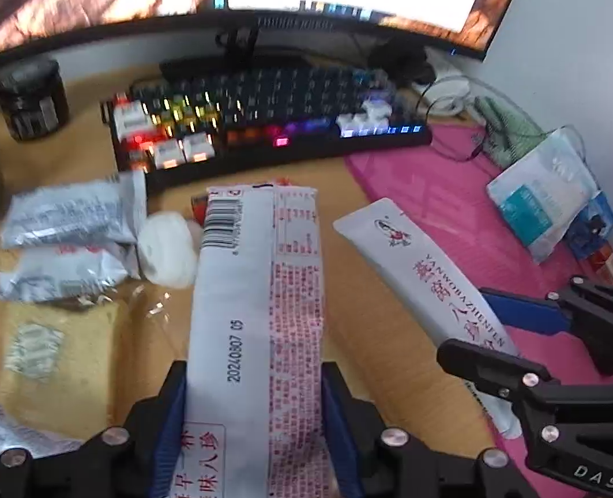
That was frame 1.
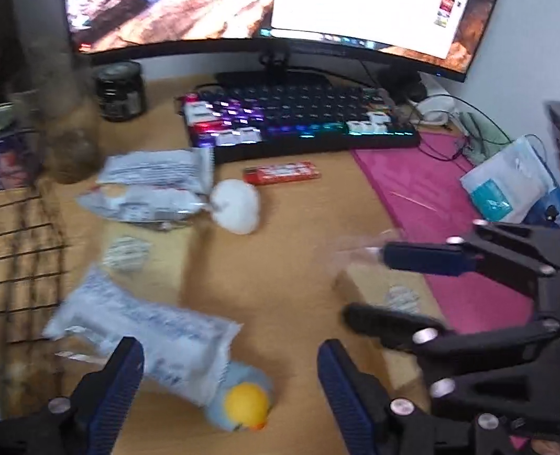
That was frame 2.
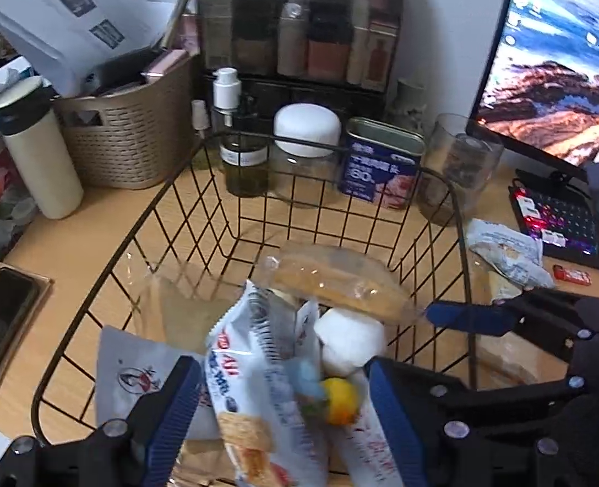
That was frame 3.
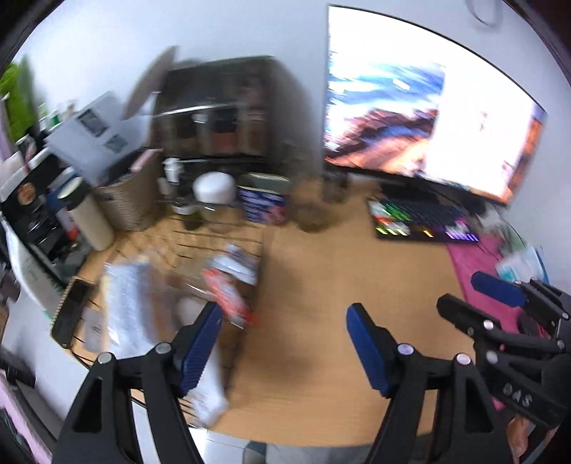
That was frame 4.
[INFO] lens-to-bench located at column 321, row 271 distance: 36.5 cm
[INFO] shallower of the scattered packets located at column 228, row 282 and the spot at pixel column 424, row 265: The scattered packets located at column 228, row 282
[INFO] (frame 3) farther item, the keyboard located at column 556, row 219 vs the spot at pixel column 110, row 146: The keyboard located at column 556, row 219
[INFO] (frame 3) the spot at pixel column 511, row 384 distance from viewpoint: 25.7 cm
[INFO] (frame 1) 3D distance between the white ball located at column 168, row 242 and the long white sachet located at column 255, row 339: 9.6 cm
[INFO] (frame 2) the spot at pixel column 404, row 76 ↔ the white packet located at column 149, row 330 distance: 54.2 cm
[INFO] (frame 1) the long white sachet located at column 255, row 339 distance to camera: 11.1 cm
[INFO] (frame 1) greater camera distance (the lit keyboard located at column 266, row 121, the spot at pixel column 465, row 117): The spot at pixel column 465, row 117
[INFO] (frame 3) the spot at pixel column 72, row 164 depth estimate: 34.3 cm
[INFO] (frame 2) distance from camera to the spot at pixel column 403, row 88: 48.8 cm
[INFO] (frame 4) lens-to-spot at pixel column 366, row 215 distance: 46.7 cm
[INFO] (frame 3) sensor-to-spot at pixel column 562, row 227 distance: 39.1 cm
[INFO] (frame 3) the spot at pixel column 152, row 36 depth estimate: 41.5 cm
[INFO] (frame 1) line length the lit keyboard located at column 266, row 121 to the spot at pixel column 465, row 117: 32.9 cm
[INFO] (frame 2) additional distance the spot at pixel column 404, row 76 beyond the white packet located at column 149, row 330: 31.8 cm
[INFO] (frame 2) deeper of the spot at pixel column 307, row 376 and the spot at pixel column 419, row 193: The spot at pixel column 419, row 193
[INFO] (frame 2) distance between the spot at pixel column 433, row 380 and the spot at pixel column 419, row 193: 29.7 cm
